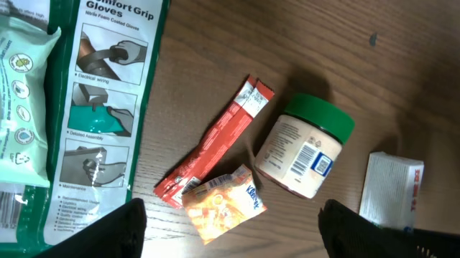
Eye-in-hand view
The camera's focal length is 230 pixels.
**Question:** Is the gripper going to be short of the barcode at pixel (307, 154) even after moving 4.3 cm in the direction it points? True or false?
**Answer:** True.

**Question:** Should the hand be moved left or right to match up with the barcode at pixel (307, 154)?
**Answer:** right

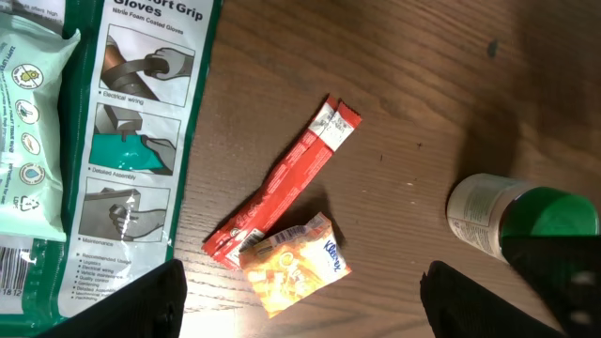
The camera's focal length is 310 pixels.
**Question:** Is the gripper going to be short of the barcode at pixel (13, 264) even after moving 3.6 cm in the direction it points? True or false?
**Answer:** True.

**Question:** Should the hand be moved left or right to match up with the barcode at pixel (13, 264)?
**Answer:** left

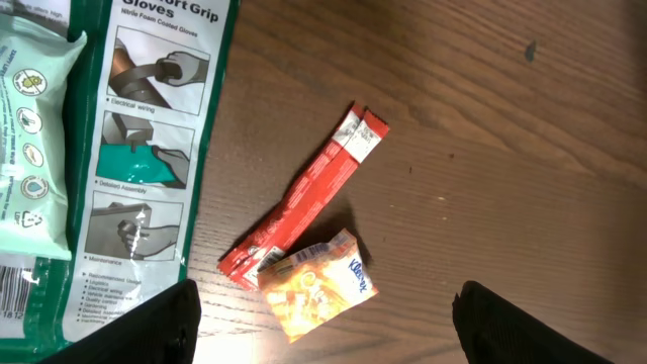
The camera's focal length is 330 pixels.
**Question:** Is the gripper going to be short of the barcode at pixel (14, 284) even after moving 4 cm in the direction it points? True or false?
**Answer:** True.

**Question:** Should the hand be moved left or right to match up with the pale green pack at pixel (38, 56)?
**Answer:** left

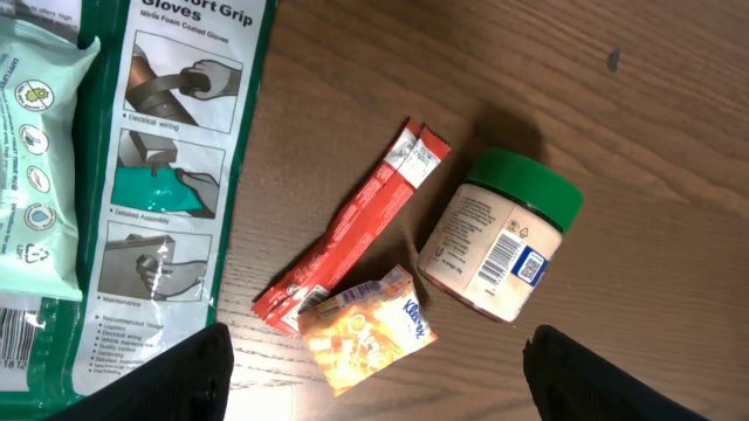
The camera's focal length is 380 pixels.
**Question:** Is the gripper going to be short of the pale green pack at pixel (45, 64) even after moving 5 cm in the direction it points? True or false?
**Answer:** True.

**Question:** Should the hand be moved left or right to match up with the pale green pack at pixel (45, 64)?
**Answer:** left

